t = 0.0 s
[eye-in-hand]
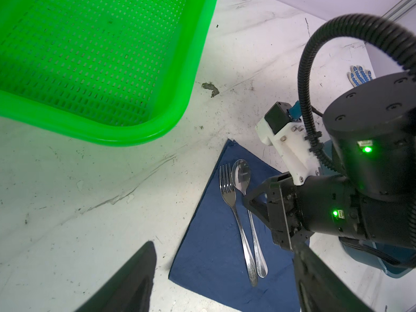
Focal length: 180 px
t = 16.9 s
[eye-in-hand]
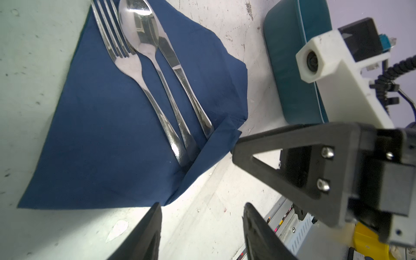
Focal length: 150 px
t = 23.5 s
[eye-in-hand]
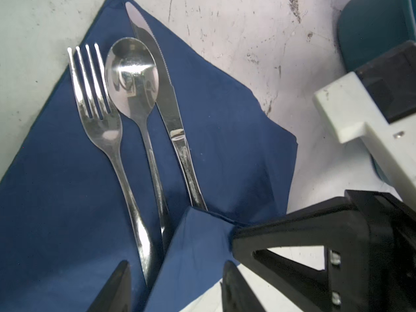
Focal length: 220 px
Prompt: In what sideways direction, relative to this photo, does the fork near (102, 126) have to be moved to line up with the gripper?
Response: right

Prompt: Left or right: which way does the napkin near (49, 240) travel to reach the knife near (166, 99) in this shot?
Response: right

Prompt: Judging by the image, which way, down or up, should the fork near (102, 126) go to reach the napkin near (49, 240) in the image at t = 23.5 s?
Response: down

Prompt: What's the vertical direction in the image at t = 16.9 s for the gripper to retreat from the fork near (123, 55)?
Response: down

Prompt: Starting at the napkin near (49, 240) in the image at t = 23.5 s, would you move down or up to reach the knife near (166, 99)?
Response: up

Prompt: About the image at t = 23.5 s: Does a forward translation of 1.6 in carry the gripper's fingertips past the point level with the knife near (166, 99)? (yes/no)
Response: no

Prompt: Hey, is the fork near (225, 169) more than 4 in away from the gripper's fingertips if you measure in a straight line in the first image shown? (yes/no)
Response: yes

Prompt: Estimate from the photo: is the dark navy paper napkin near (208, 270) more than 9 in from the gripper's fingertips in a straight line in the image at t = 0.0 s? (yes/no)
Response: no

